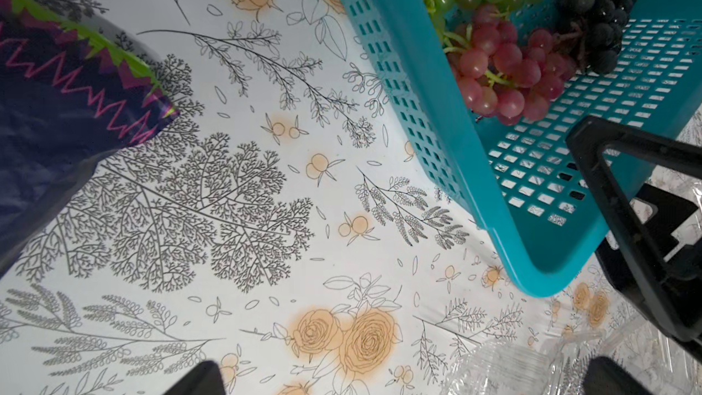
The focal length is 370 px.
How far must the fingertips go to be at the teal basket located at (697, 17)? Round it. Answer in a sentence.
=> Distance from the claw tips to the teal basket is estimated at 38 cm.
